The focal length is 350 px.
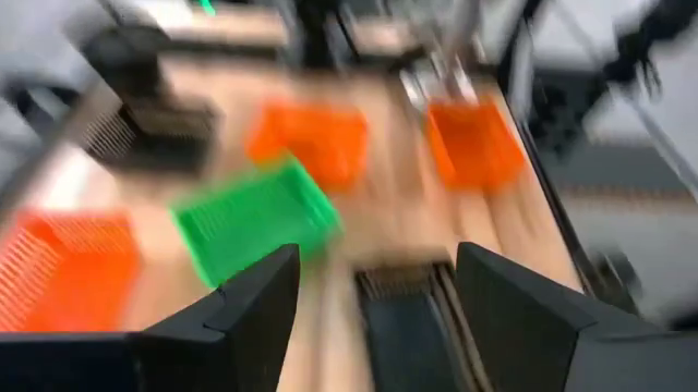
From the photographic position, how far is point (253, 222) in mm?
459

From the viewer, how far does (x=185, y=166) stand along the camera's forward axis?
51.0cm

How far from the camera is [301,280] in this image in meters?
0.42

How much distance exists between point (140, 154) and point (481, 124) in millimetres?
531

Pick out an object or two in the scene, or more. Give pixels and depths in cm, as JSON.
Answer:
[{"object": "green slotted plastic basket", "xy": [256, 218], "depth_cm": 46.3}]

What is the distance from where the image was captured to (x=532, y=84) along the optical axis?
691 mm

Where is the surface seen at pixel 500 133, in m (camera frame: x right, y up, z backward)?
(0.230, 0.102, -0.544)

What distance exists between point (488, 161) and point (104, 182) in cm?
56.1

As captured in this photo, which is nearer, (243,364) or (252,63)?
(243,364)

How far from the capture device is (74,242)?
407 millimetres

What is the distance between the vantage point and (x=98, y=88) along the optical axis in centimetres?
59.8

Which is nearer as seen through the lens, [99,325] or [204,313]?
[204,313]

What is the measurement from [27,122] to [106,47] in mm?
176

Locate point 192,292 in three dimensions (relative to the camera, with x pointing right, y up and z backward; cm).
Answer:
(-18.1, -10.6, -40.0)

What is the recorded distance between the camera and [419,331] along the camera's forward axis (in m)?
0.39

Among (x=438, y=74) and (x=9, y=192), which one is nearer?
(x=9, y=192)

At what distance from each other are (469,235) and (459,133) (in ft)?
0.65

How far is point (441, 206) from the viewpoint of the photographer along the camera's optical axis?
1.656ft
